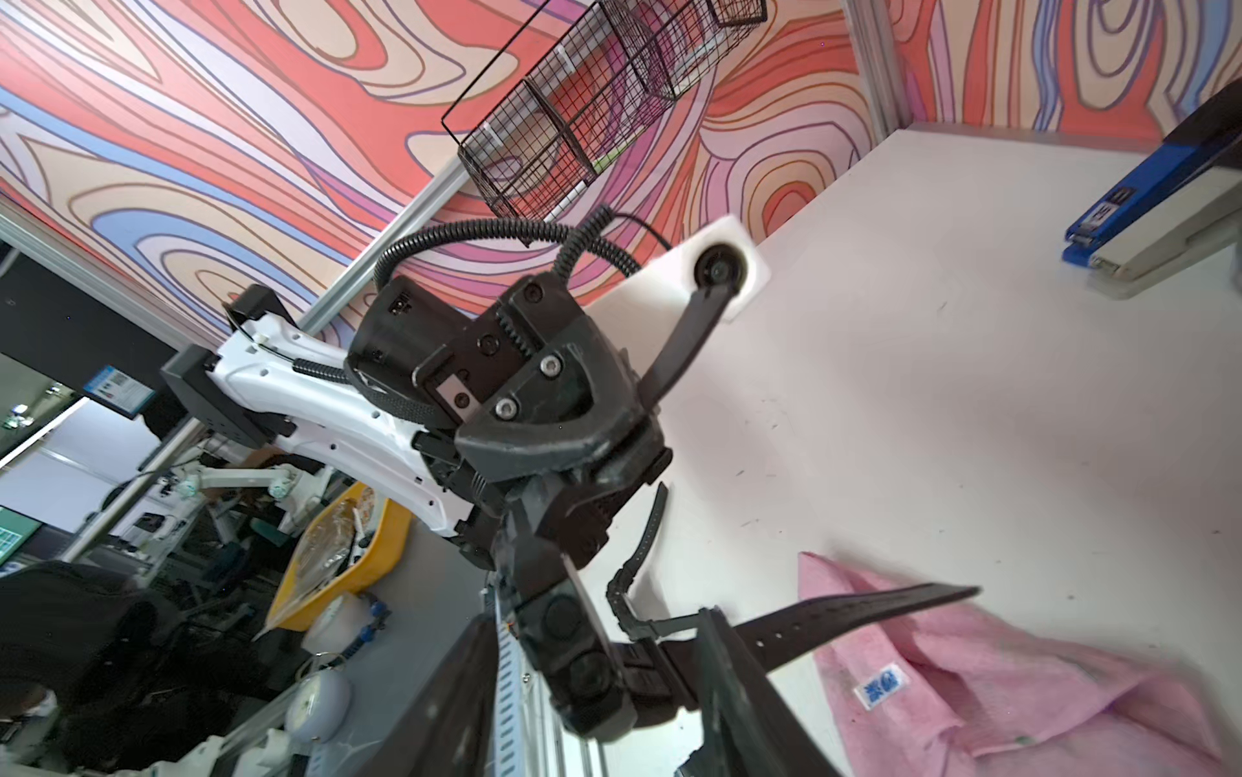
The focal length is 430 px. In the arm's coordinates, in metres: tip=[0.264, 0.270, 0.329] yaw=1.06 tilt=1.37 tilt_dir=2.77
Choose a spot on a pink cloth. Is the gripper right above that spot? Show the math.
Pink cloth: pixel (1006, 702)
Where the gripper would land: (617, 646)
Gap right in the image ≈ 0.092 m
Gap up in the image ≈ 0.045 m (measured parallel to the ground, though from here the point appears below the landing spot)
Image right, in the arm's axes = (cos(yaw), sin(yaw)) = (cos(1.06), sin(1.06)) = (0.489, 0.872)
Image up, in the arm's axes = (-sin(yaw), cos(yaw)) = (-0.872, 0.489)
Move = gap right × image right + gap up × image up = 0.092 × (0.489, 0.872) + 0.045 × (-0.872, 0.489) = (0.006, 0.102) m
Target = tip + move = (0.264, 0.270) + (0.006, 0.102) = (0.270, 0.372) m
Distance to move = √(0.006² + 0.102²) = 0.102 m
Lined up (within 0.02 m)? 0.102 ≥ 0.02, so no
